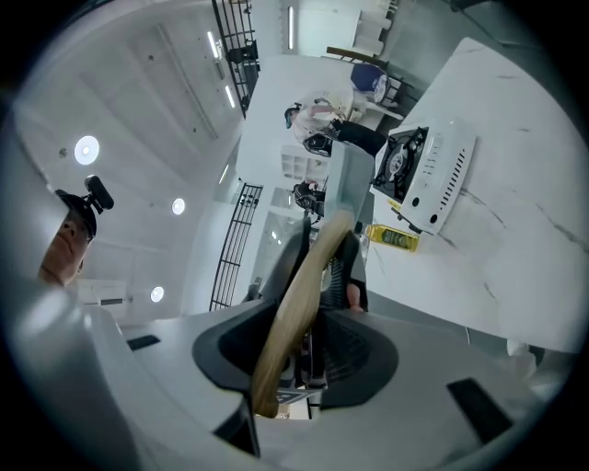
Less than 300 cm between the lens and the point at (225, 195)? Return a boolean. False
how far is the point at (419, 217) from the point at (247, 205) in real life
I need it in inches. 194.7 in.
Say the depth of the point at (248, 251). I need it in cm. 436.5 cm.
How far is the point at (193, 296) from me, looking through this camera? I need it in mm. 3996 mm.
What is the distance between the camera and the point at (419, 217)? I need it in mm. 243 mm.
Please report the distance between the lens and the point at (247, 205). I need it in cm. 468.7 cm.
